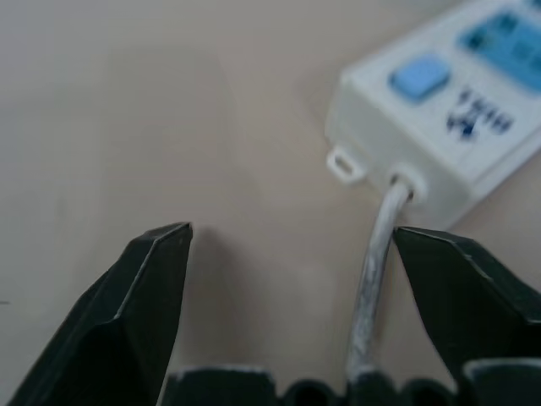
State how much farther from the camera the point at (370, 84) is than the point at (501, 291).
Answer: 4.9 cm
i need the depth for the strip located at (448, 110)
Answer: 10.8 cm
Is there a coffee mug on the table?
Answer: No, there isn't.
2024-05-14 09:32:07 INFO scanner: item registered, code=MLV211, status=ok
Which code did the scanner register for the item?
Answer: The scanner registered the code MLV211.
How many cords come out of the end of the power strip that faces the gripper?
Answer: Just one.
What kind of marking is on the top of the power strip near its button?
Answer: There is dark blue printing on it, too blurry to read.
